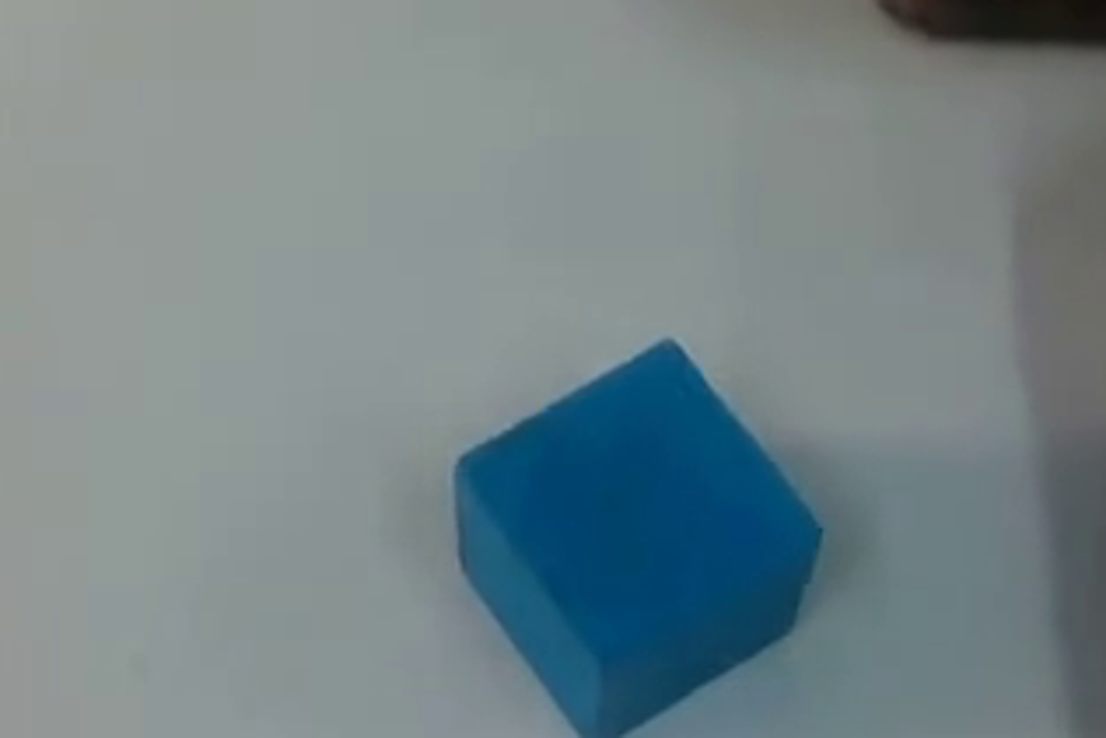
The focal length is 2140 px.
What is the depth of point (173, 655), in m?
0.42
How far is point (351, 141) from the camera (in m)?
0.47
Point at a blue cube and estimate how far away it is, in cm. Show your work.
Position in the image: (638, 547)
Edges: (500, 622), (768, 455)
Size in the image = √((768 - 500)² + (622 - 455)²) = 316 px
Real size ≈ 6.0 cm
Depth = focal length · real size / size in the image = 2140 · 6.0 / 316 = 40.6 cm
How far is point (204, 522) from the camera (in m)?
0.43
